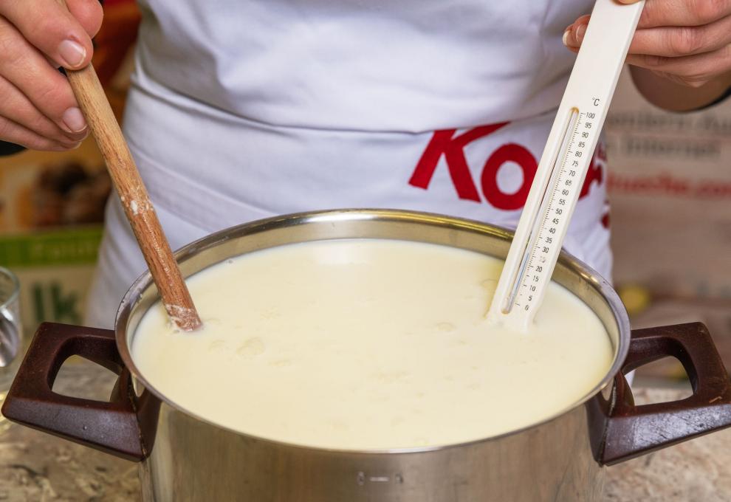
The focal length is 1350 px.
> Depth reading at the pot rim?
(1) 29.5 in
(2) 15.8 in
1
> Depth reading at the wooden spoon?
(1) 25.6 in
(2) 7.0 in
(3) 10.7 in
(4) 16.6 in
1
> Depth reading at point 435,336?
(1) 55.9 in
(2) 26.9 in
2
> Depth reading at point 255,108?
(1) 20.9 in
(2) 32.2 in
(3) 13.6 in
2
> Depth reading at point 564,310?
(1) 27.8 in
(2) 6.0 in
(3) 16.7 in
(4) 10.0 in
1
> Depth reading at point 176,26?
(1) 64.6 in
(2) 32.1 in
2
